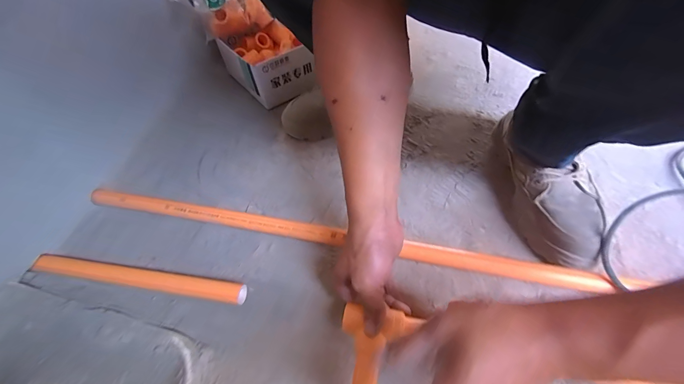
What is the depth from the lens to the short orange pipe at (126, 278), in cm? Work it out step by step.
Edge pixels: (35, 260), (246, 296)
True size parallel to the image plane ≈ 30.1 cm
Size in the image = √((246 − 35)² + (296 − 260)²) = 214 px
Focal length ≈ 310 px
Distance from the camera = focal length × true size ÷ size in the image = 310 × 30.1 ÷ 214 = 43.6 cm
